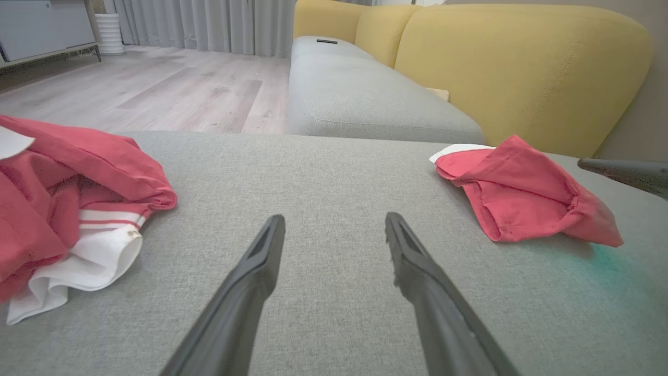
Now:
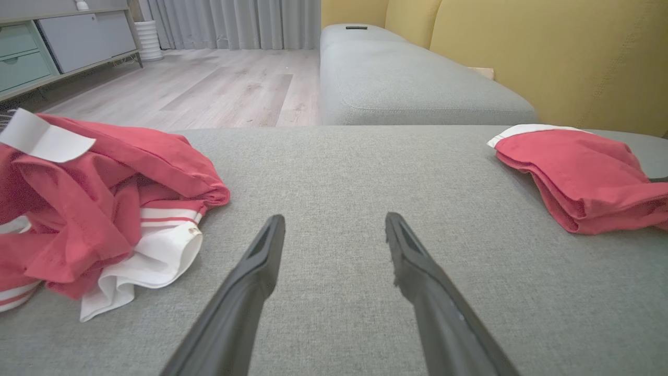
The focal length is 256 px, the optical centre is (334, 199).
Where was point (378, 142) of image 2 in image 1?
[333, 153]
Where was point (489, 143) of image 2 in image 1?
[431, 159]
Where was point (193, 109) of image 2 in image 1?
[153, 109]
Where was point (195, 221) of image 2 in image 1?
[137, 224]
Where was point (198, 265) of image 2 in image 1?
[137, 268]
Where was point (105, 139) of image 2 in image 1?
[45, 139]
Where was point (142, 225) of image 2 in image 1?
[80, 227]
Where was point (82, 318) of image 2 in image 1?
[9, 321]
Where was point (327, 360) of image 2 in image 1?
[260, 358]
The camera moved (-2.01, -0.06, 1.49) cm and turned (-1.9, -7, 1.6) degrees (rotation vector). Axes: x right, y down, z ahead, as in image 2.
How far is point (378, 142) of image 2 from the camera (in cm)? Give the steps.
Match in image 1: (333, 153)
Lens distortion: small
Corrected for the turn = (333, 153) rotated by (1.9, 7, -1.6) degrees = (363, 143)
Shift in x = 363 - 378 = -15 px
Pixels from centre = 363 - 334 = 29 px
Depth = (focal length * move right - pixels from centre * move ahead) / shift = (256 * (-2.01) - 29 * 1.49) / (-15) = (-514.56 - 43.21) / (-15) = -557.77 / (-15) = 37.2 cm
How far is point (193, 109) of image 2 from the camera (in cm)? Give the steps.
Match in image 1: (153, 109)
Lens distortion: small
Corrected for the turn = (153, 109) rotated by (1.9, 7, -1.6) degrees = (192, 111)
Shift in y = 111 - 109 = 2 px, too small to triangulate
Depth by eye: about 153.4 cm
